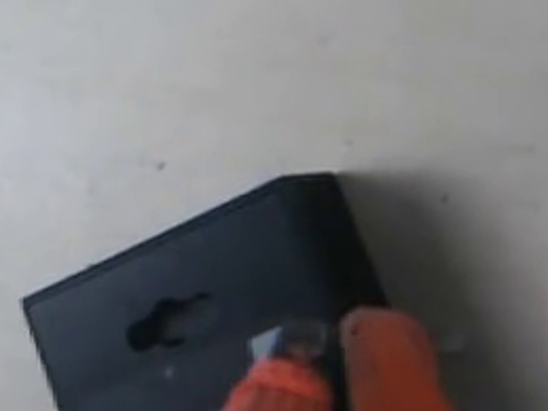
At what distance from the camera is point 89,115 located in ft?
0.652

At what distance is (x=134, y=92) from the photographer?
19.5 cm

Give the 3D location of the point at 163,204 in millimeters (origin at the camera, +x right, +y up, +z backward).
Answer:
(-20, 0, -193)

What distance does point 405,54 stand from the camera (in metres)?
0.173

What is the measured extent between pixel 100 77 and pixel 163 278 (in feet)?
0.162

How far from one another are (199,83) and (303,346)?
90 mm

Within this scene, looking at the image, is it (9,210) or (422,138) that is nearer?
(422,138)

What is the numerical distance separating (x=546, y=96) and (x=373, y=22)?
3.2cm

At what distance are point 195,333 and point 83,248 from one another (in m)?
0.044

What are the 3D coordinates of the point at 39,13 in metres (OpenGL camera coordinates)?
(-0.045, 0.037, -0.202)

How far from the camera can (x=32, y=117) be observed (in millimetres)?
204

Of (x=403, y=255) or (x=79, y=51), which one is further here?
(x=79, y=51)

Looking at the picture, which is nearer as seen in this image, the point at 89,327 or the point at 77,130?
the point at 89,327

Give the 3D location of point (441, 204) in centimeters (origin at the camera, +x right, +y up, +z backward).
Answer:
(2.8, 0.0, -17.2)

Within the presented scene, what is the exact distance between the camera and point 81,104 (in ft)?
0.654

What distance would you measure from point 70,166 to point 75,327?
39 mm

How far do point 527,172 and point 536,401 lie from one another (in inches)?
1.44

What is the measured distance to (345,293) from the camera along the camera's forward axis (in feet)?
0.525

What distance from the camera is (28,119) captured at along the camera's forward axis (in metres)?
0.204

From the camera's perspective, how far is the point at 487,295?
170 millimetres

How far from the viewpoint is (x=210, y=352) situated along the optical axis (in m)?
0.164
